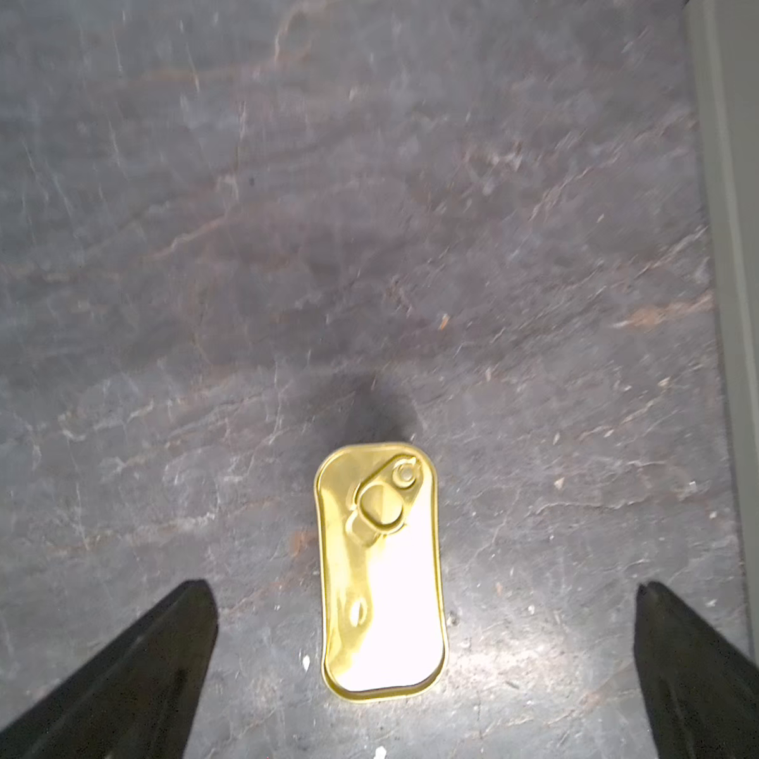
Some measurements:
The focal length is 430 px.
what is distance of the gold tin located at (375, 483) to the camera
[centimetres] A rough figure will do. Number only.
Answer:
19
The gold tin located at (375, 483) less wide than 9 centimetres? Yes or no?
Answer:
yes
